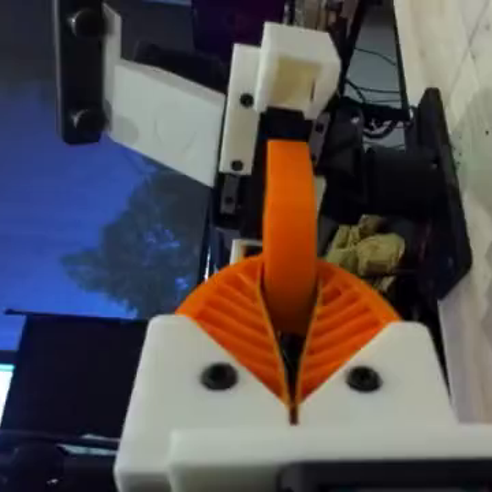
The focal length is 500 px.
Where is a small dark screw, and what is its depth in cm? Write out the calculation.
Location: (220, 373)
Opposite edges: (201, 376), (237, 376)
Apparent size = 237 - 201 = 36 px
Real size ≈ 1.0 cm
Distance from the camera = focal length × real size / apparent size = 500 × 1.0 / 36 = 13.9 cm
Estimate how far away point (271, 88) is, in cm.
25.1
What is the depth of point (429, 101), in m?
0.477
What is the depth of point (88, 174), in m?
2.710
